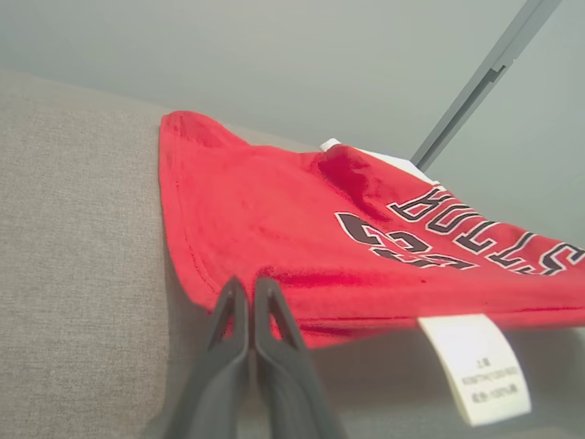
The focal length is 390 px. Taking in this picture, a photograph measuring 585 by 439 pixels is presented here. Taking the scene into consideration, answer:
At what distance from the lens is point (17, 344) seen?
0.156m

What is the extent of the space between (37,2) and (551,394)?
76.1 cm

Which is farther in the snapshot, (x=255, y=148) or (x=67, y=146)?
(x=255, y=148)

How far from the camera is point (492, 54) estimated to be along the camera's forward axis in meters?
0.811

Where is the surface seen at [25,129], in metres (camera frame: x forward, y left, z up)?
(0.266, 0.187, 0.064)

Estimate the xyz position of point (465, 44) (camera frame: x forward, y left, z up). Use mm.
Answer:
(778, -317, 320)

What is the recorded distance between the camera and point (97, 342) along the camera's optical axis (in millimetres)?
173

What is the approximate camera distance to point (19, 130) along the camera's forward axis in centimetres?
26.2

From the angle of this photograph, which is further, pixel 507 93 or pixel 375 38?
pixel 507 93

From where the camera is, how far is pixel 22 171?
0.765 ft

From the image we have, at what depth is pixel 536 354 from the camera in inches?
13.32

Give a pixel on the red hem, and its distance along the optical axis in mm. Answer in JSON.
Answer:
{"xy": [266, 212], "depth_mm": 293}

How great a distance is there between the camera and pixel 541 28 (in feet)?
2.628

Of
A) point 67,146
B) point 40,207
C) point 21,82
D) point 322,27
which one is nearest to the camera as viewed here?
point 40,207

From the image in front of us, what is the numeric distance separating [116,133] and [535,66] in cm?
86.6

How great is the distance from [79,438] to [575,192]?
132.8 centimetres

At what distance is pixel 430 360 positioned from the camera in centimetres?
26.9

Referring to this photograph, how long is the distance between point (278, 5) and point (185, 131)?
1.315 feet
